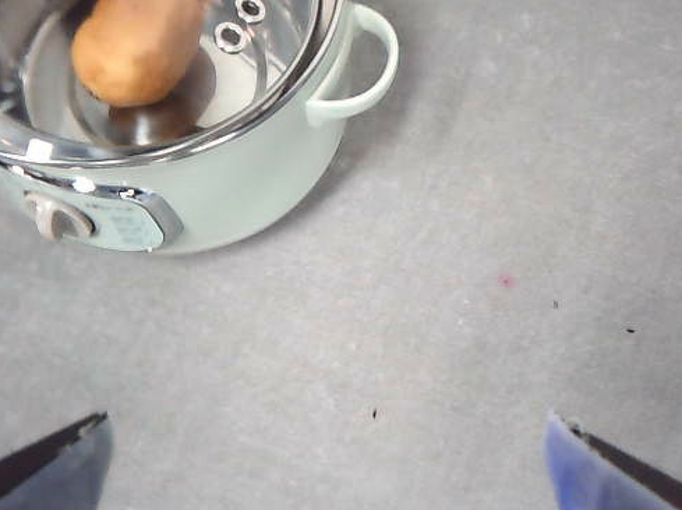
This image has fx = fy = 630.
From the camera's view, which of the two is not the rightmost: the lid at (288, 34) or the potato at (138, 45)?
the potato
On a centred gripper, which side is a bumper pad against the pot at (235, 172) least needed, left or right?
right
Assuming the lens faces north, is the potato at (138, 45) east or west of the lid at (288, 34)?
west
